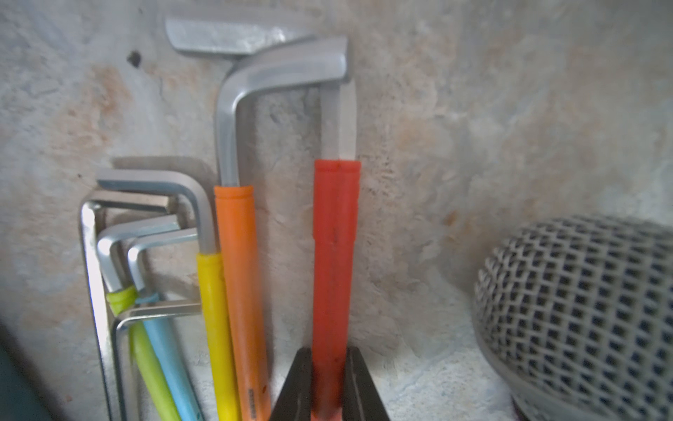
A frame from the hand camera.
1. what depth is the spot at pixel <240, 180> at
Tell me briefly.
The depth of the spot at pixel <240, 180> is 0.07 m.
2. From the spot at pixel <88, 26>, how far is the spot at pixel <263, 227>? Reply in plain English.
Straight-line distance, the spot at pixel <88, 26> to the spot at pixel <263, 227>: 0.07 m.
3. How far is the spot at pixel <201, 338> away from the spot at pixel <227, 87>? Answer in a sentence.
Measured point to point, the spot at pixel <201, 338> and the spot at pixel <227, 87> are 0.09 m apart.
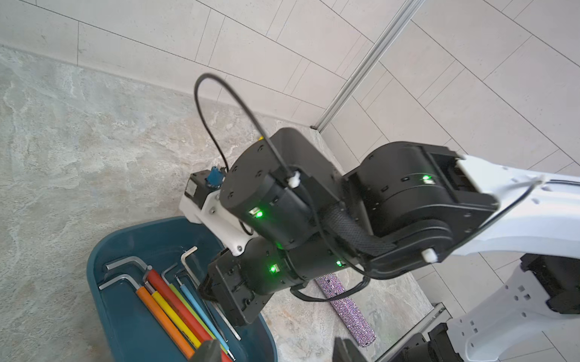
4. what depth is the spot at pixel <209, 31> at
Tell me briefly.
The depth of the spot at pixel <209, 31> is 0.60 m.
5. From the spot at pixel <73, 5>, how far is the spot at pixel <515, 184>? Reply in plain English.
Straight-line distance, the spot at pixel <73, 5> to the spot at pixel <515, 184>: 0.68 m.
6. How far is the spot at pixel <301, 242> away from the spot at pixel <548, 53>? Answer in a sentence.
Measured point to point, the spot at pixel <301, 242> and the spot at pixel <548, 53> are 0.73 m apart.
